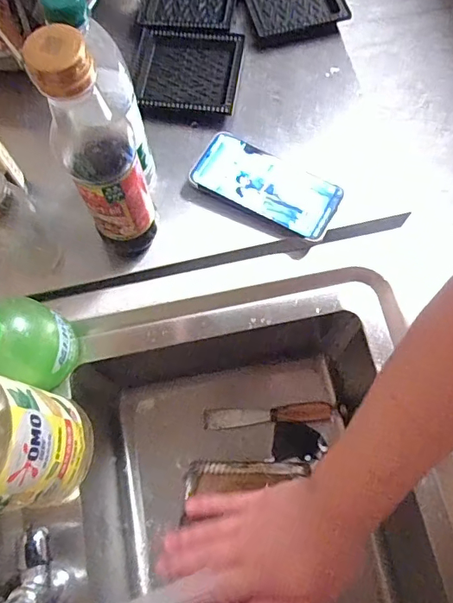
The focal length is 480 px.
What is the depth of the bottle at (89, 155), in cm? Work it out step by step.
Opposite edges: (35, 30), (151, 244)
Real span ≈ 20.9 cm
Span in pixels = √((151 − 35)² + (244 − 30)²) = 243 px
Distance = focal length × real span / span in pixels = 480 × 20.9 / 243 = 41.3 cm
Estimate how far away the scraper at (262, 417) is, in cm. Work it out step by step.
Opposite edges: (203, 421), (337, 411)
Real span ≈ 18.8 cm
Span in pixels = √((337 − 203)² + (421 − 411)²) = 134 px
Distance = focal length × real span / span in pixels = 480 × 18.8 / 134 = 67.3 cm
